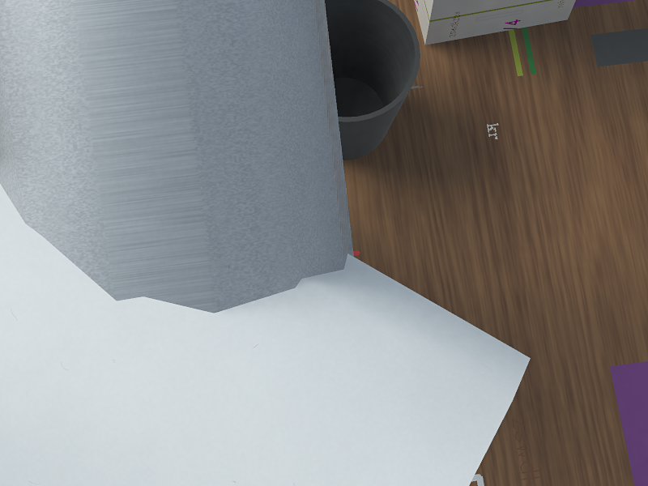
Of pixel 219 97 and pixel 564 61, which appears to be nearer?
pixel 219 97

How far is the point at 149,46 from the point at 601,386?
0.562 m

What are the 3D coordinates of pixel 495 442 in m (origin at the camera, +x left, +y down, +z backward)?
(-0.104, 0.121, -0.695)

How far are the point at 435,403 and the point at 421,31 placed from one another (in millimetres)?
606

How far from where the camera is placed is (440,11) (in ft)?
2.407

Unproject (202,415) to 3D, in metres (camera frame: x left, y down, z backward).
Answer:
(0.020, 0.029, -0.193)

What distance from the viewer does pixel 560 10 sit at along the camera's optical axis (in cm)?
76.6

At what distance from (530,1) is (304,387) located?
59.5cm

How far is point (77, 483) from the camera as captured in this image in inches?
7.64

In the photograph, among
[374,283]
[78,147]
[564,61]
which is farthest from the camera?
[564,61]

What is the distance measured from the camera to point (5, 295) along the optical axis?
0.199m

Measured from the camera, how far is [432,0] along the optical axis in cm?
71.9

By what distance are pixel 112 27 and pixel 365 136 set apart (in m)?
0.509

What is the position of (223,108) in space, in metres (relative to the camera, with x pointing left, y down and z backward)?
(0.017, -0.023, -0.200)

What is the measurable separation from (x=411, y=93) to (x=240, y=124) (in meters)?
0.574

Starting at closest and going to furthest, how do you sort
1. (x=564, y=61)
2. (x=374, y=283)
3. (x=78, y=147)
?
1. (x=78, y=147)
2. (x=374, y=283)
3. (x=564, y=61)

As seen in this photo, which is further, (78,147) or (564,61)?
(564,61)

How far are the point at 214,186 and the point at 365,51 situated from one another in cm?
54.6

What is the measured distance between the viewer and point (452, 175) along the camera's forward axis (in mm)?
747

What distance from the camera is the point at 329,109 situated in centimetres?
22.3

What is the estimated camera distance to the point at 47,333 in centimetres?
19.7

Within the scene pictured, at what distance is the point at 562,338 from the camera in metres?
0.714

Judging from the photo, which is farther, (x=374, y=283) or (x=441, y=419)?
(x=374, y=283)
